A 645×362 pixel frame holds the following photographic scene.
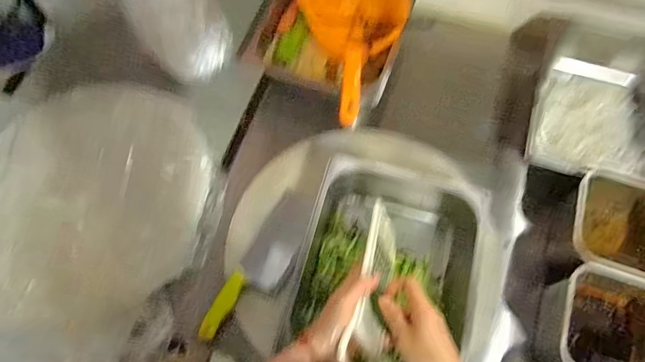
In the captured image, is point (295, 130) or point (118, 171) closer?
point (118, 171)

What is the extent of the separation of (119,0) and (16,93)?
320 mm

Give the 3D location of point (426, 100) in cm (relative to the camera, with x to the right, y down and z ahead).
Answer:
(23.0, -17.6, 89.7)

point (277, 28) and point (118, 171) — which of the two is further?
point (277, 28)

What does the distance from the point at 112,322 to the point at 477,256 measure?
0.56 metres

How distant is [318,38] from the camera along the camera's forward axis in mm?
785

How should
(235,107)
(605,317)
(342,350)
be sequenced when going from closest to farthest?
1. (342,350)
2. (605,317)
3. (235,107)

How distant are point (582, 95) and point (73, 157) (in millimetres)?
921

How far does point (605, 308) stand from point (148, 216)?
2.416 ft

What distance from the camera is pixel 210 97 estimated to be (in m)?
0.77

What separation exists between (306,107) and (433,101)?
0.920 feet

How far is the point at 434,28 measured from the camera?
0.86 m

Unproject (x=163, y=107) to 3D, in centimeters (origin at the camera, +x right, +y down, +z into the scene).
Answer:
(-29.3, -13.3, 74.9)

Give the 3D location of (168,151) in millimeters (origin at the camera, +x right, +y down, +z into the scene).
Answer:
(-261, -49, 684)

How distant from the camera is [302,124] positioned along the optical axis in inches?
34.74

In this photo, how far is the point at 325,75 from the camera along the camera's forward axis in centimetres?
82.3

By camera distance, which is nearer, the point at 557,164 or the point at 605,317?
the point at 605,317

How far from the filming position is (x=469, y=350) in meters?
0.55

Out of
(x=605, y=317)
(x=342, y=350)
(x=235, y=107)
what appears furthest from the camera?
(x=235, y=107)

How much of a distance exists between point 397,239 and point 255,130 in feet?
1.21

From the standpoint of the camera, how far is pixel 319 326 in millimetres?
440

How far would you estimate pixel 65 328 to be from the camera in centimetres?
55.4

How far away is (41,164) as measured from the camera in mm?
680
